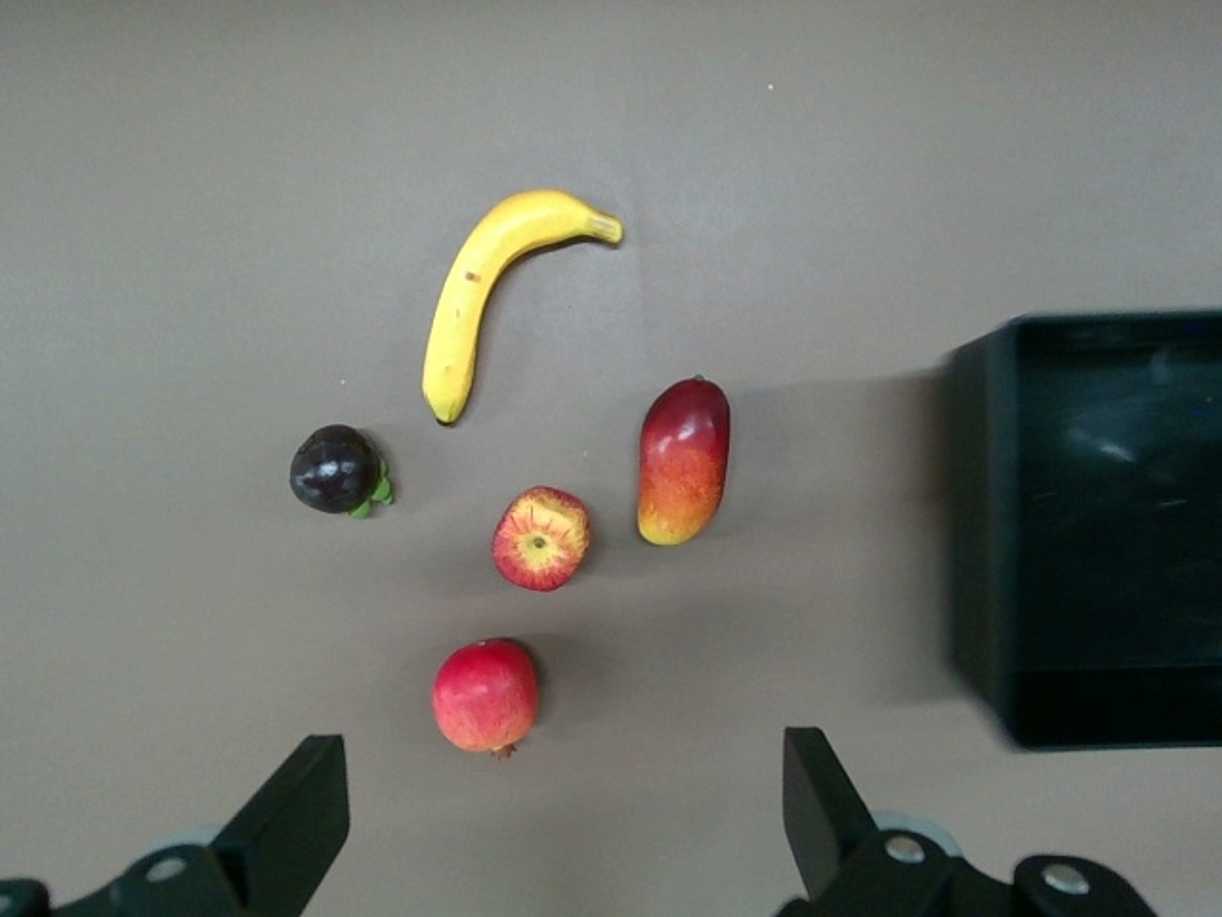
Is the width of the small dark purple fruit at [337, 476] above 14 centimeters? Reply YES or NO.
NO
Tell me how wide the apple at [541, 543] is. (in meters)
0.062 meters
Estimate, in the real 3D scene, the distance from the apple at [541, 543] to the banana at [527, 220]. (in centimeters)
22.0 centimeters
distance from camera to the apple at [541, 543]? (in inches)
20.1 inches
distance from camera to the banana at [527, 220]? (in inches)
19.8 inches
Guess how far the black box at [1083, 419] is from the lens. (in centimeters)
54.2 centimeters
